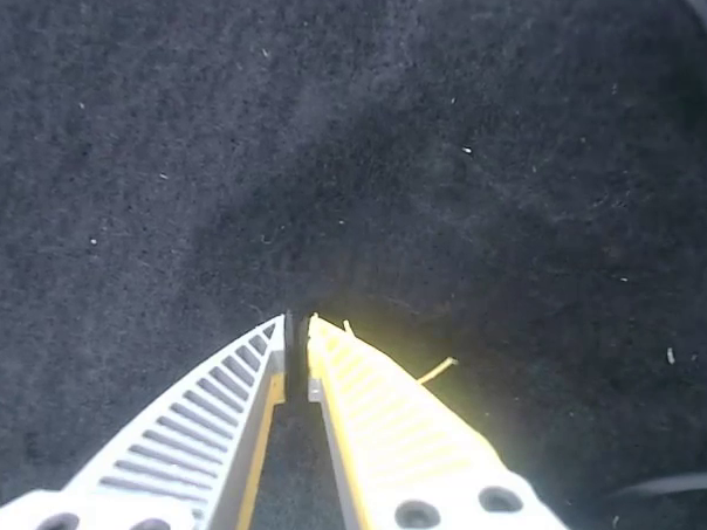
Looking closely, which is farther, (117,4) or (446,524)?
(117,4)

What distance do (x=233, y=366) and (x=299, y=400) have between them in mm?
26

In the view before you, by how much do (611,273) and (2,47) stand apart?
14.6cm

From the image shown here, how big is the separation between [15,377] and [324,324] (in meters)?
0.07

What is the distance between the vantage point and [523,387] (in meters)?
0.12

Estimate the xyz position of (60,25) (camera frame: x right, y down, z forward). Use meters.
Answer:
(-0.065, -0.053, 0.117)

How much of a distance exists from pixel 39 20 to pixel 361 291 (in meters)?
0.09

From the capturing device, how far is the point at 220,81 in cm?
11.7

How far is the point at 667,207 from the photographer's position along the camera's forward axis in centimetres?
12.0

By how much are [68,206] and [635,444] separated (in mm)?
142

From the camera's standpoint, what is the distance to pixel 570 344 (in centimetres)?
12.4

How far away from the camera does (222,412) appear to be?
9.2 centimetres

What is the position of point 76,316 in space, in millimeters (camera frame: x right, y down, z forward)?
(-65, 12, 124)

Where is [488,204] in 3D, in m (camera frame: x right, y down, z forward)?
(0.030, -0.014, 0.120)

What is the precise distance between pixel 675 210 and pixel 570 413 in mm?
52

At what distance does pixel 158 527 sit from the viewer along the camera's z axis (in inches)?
2.66

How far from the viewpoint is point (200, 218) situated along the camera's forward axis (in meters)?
0.12

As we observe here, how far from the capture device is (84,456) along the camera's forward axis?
12.9cm

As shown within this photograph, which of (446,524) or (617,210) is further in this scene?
(617,210)

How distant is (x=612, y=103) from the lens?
0.385ft
